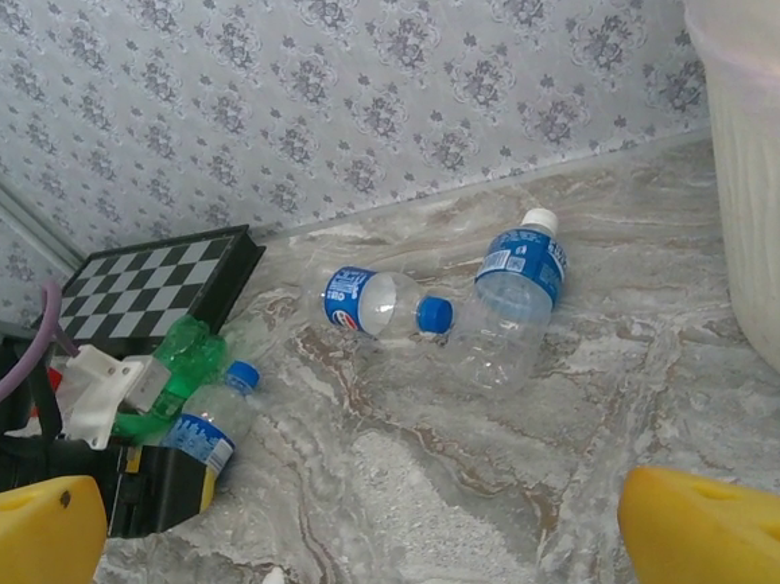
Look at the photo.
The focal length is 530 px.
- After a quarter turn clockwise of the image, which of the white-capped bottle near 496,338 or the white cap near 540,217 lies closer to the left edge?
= the white-capped bottle
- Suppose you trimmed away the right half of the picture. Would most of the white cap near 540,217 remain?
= no
